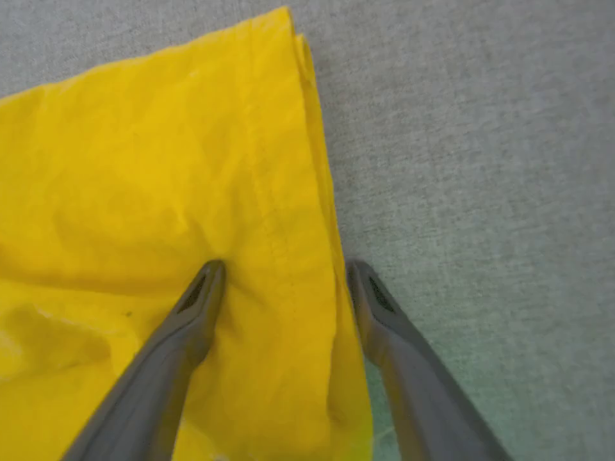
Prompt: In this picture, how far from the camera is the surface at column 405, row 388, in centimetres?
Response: ~6.8 centimetres.

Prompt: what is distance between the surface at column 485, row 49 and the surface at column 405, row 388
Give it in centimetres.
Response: ~9.5 centimetres.

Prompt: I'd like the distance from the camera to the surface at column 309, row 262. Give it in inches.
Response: ~3.6 inches.

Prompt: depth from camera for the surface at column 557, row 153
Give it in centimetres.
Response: ~8.9 centimetres.

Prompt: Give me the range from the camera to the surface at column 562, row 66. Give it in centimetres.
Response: ~9.0 centimetres.

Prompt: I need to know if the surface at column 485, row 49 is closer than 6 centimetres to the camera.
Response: No.

